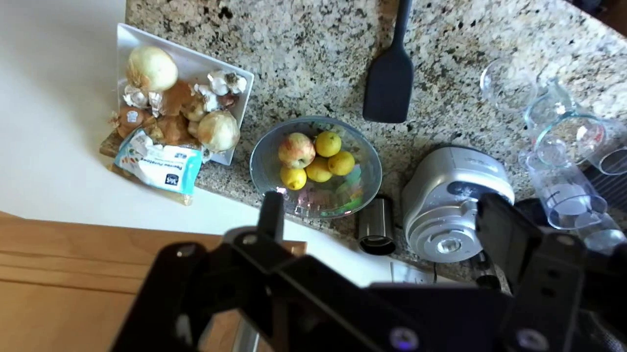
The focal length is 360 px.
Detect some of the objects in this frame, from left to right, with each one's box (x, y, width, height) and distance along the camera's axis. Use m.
onion: [115, 107, 35, 31], 0.790 m
white square tray: [117, 23, 137, 142], 0.744 m
garlic bulb: [122, 85, 26, 24], 0.777 m
onion: [126, 46, 52, 46], 0.687 m
garlic bulb: [148, 91, 15, 26], 0.773 m
onion: [197, 110, 43, 43], 0.768 m
garlic bulb: [207, 70, 40, 26], 0.734 m
clear glass bowl: [250, 116, 132, 103], 0.847 m
red apple: [278, 132, 37, 37], 0.794 m
yellow lemon: [280, 167, 27, 23], 0.850 m
yellow lemon: [305, 156, 28, 26], 0.854 m
yellow lemon: [315, 131, 26, 26], 0.801 m
yellow lemon: [328, 151, 27, 25], 0.830 m
dark metal cylinder: [357, 195, 39, 60], 0.889 m
black spatula: [363, 0, 50, 123], 0.738 m
silver kitchen appliance: [401, 147, 113, 116], 0.788 m
clear drinking glass: [480, 58, 58, 55], 0.722 m
clear drinking glass: [519, 150, 88, 80], 0.707 m
clear drinking glass: [524, 78, 81, 88], 0.778 m

